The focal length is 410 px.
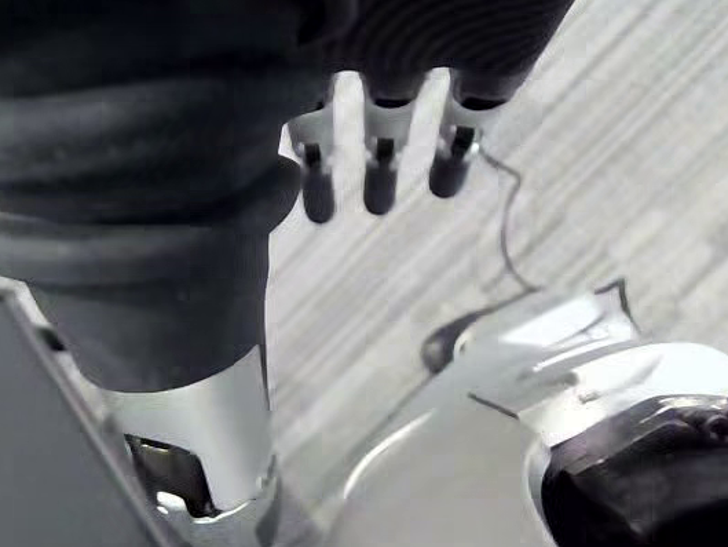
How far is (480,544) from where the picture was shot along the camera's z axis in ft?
0.606

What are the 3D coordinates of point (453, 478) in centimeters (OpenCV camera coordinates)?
(5.1, 11.7, 23.7)

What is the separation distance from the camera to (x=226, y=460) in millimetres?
83

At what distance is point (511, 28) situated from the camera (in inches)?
3.12

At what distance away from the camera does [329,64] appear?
0.234ft

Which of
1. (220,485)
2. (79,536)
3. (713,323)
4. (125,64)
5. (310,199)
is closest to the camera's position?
(125,64)

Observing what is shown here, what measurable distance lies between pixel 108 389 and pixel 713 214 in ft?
2.093

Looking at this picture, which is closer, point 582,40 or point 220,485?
point 220,485

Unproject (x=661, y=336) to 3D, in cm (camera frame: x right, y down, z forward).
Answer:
(35.8, 7.7, 50.5)

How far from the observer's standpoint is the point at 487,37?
0.080 metres

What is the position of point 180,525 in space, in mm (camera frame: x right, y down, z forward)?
(-45, 62, 101)

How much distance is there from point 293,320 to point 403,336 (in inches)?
6.69

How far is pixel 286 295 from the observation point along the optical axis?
0.632 metres

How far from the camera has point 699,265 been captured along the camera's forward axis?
0.500 meters

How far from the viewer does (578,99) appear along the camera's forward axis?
54.6 cm

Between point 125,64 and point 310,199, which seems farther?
point 310,199

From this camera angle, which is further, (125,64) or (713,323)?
(713,323)

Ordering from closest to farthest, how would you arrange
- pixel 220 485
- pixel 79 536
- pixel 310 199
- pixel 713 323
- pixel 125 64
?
1. pixel 125 64
2. pixel 220 485
3. pixel 310 199
4. pixel 79 536
5. pixel 713 323

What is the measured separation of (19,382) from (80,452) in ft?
0.325

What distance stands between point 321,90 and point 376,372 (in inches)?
21.48

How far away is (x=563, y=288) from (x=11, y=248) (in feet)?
1.868

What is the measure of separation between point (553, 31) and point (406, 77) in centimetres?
3.4

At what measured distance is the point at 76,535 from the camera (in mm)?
382
